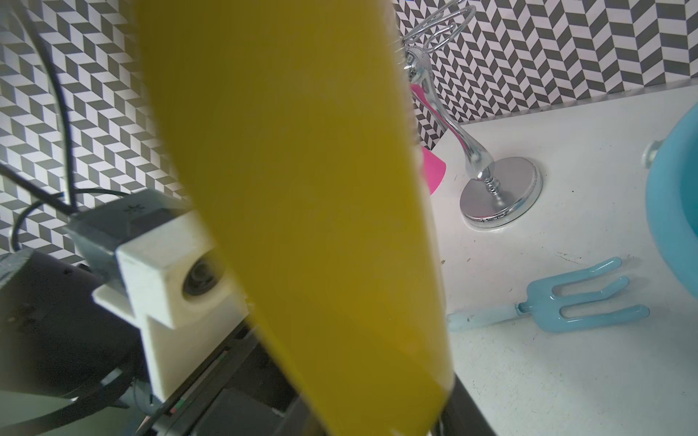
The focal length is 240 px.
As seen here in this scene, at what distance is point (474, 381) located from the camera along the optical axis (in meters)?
0.310

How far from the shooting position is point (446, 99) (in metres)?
0.730

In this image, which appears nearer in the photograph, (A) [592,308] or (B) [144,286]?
(B) [144,286]

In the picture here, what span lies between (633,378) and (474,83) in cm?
61.1

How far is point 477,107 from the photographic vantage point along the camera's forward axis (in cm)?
66.5

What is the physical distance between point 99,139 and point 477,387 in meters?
0.816

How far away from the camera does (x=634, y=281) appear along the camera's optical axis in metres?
0.256

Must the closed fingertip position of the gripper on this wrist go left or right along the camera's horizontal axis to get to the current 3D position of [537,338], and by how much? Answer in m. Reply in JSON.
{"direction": "right", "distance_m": 0.198}

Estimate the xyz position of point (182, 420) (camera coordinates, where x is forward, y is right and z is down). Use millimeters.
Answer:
(104, -79, 77)

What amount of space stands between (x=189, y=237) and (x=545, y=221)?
1.401ft

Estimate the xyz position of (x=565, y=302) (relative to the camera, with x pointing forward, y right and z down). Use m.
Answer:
(0.283, 0.232, 0.081)

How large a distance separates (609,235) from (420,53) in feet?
1.033

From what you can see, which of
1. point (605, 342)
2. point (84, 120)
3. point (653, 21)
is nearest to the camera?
point (605, 342)

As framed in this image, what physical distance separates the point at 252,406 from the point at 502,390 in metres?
0.294

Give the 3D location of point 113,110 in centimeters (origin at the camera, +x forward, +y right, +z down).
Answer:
(50.9, -52.9, -22.8)

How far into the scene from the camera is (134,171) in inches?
21.52

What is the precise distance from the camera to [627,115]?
1.185 feet

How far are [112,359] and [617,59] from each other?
682mm

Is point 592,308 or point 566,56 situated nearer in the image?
point 592,308

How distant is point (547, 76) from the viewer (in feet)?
1.566

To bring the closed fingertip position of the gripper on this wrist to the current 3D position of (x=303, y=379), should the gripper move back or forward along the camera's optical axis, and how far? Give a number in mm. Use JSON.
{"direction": "back", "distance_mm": 40}

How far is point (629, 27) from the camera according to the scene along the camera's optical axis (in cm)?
35.0

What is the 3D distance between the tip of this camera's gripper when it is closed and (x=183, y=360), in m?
0.090

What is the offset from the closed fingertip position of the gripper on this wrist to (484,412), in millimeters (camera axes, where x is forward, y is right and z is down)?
(191, 134, 152)

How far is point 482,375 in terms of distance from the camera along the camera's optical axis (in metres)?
0.307

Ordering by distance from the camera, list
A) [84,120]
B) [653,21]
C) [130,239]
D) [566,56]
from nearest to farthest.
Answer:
[130,239], [653,21], [566,56], [84,120]

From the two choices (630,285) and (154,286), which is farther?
(630,285)
